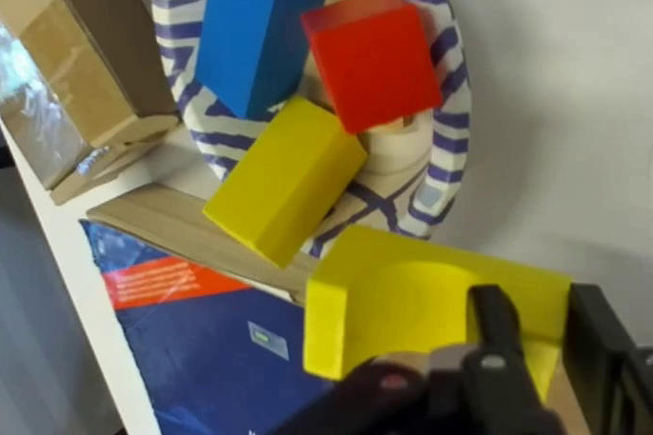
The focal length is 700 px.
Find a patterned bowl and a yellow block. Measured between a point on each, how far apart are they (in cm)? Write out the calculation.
Patterned bowl: at (398, 198), depth ≈ 27.1 cm
Yellow block: at (292, 174), depth ≈ 26.8 cm
Difference across the image ≈ 4.2 cm
Depth difference = 27.1 - 26.8 = 0.3 cm
Straight-line distance = √(difference across the image² + depth difference²) = √(4.2² + 0.3²) = 4.2 cm
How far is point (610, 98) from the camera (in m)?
0.215
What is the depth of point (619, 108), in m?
0.215
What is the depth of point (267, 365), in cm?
35.0
